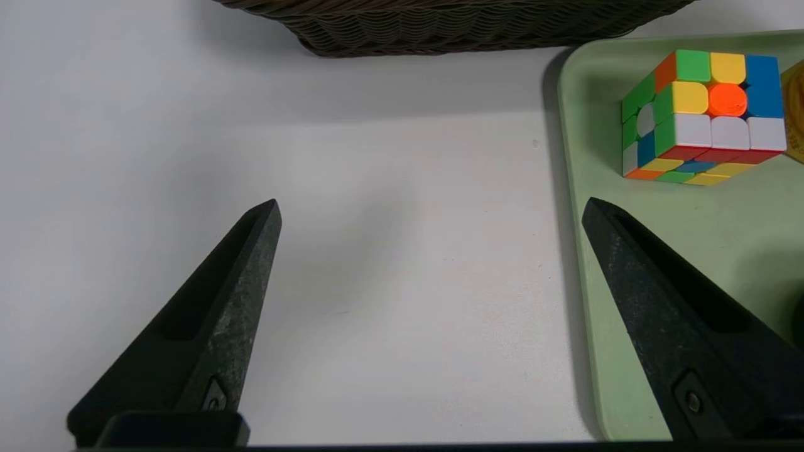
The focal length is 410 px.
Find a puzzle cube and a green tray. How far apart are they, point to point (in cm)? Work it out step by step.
Puzzle cube: at (705, 107), depth ≈ 21.1 cm
Green tray: at (730, 223), depth ≈ 25.4 cm
Offset in the image plane ≈ 7.9 cm
Depth offset = 25.4 - 21.1 = 4.3 cm
Straight-line distance = √(offset in the image plane² + depth offset²) = √(7.9² + 4.3²) = 9.0 cm
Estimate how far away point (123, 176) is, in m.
0.278
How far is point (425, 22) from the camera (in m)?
0.236
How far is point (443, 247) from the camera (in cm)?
25.9
